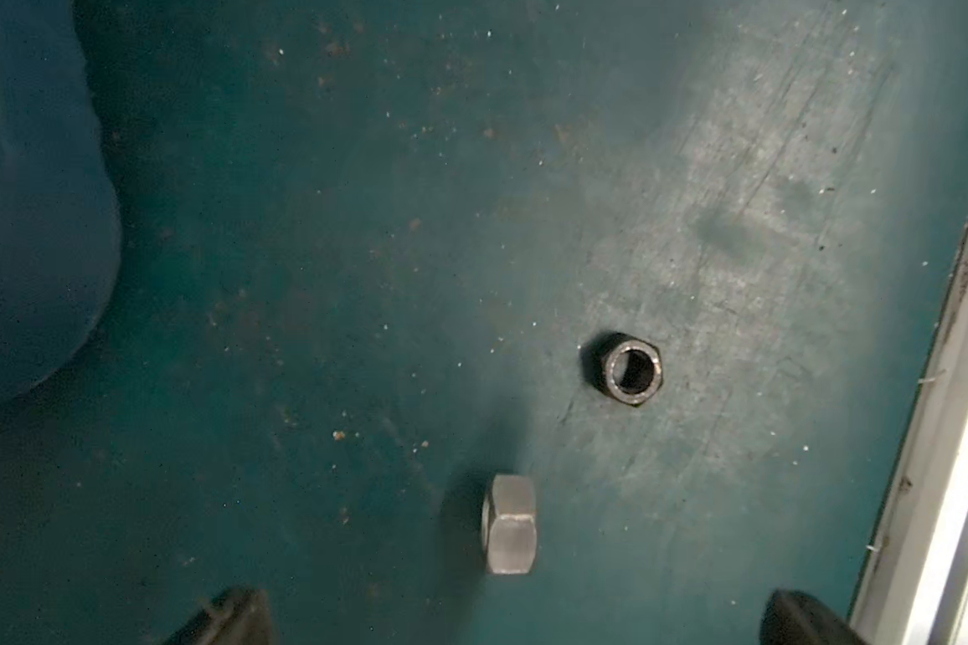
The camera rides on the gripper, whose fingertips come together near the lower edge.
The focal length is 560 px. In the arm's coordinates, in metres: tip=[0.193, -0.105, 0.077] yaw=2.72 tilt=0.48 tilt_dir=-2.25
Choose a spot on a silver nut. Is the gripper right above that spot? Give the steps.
Silver nut: pixel (510, 537)
Where the gripper would land: (492, 516)
Offset right in the picture ~ 0.004 m
Offset up in the picture ~ -0.005 m
Picture right, in the arm's axes = (cos(yaw), sin(yaw)) = (cos(2.72), sin(2.72)) = (-0.912, 0.409)
Picture up, in the arm's axes = (-sin(yaw), cos(yaw)) = (-0.409, -0.912)
Move = offset right * picture right + offset up * picture up = 0.004 * (-0.912, 0.409) + (-0.005) * (-0.409, -0.912) = (-0.002, 0.006) m
New position = tip + move = (0.193, -0.105) + (-0.002, 0.006) = (0.191, -0.099) m
Distance to move = sqrt((-0.002)**2 + 0.006**2) = 0.006 m
Lined up (within 0.02 m)? 0.006 < 0.02, so yes
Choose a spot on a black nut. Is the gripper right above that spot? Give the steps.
Black nut: pixel (626, 373)
Where the gripper would land: (492, 516)
Offset right in the picture ~ 0.042 m
Offset up in the picture ~ 0.031 m
Picture right, in the arm's axes = (cos(yaw), sin(yaw)) = (cos(2.72), sin(2.72)) = (-0.912, 0.409)
Picture up, in the arm's axes = (-sin(yaw), cos(yaw)) = (-0.409, -0.912)
Move = offset right * picture right + offset up * picture up = 0.042 * (-0.912, 0.409) + 0.031 * (-0.409, -0.912) = (-0.051, -0.011) m
New position = tip + move = (0.193, -0.105) + (-0.051, -0.011) = (0.142, -0.116) m
Distance to move = sqrt((-0.051)**2 + (-0.011)**2) = 0.052 m
Lined up (within 0.02 m)? 0.052 >= 0.02, so no
